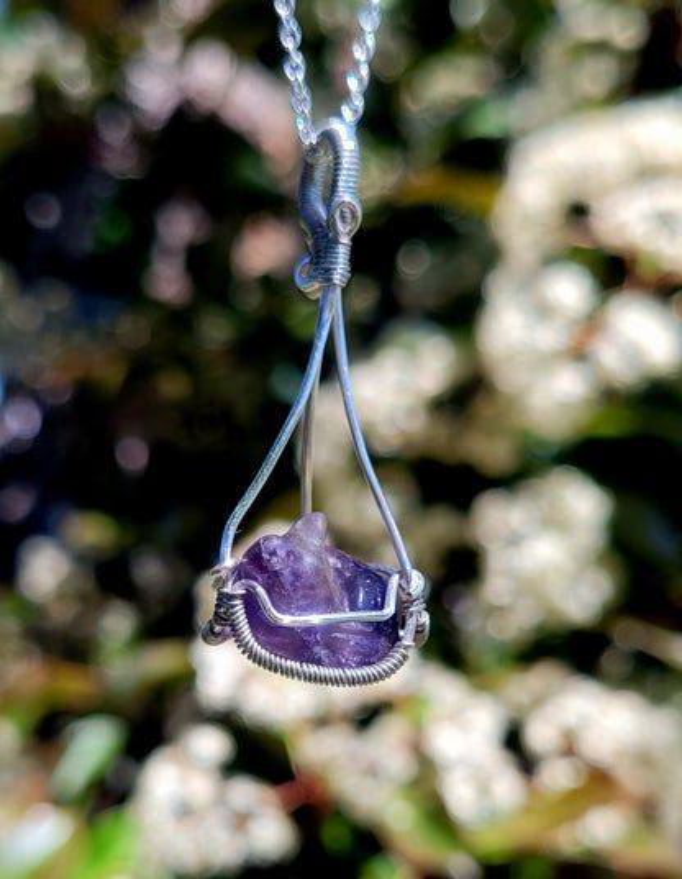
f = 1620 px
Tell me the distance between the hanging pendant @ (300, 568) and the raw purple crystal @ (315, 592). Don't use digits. Three millimetres.
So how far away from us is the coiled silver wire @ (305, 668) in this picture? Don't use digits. One hundred forty-six millimetres.
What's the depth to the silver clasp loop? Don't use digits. One hundred fifty millimetres.
